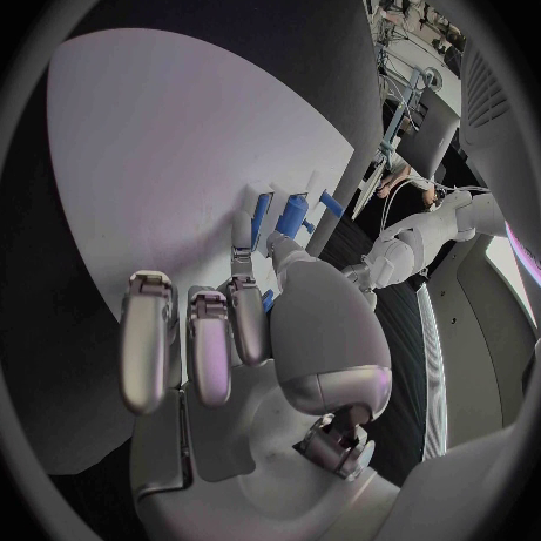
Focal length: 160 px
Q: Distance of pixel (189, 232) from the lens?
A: Depth: 9.6 cm.
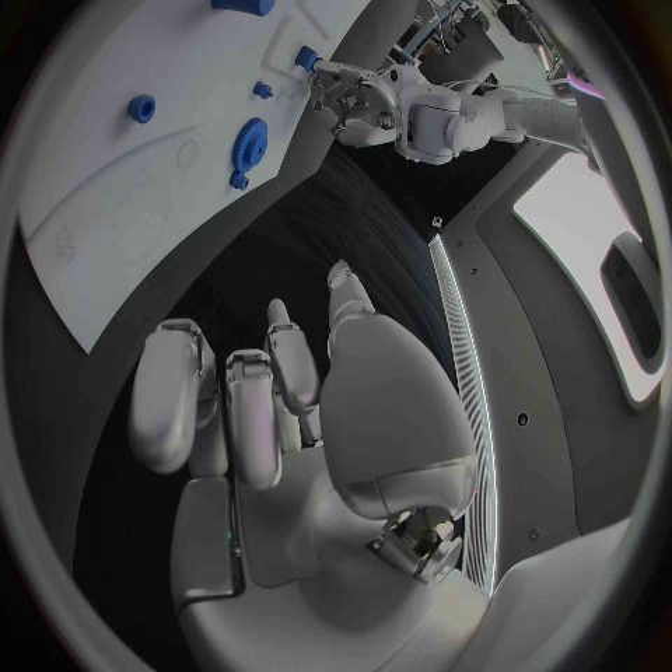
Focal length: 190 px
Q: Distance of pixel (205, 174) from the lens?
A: Depth: 15.1 cm.
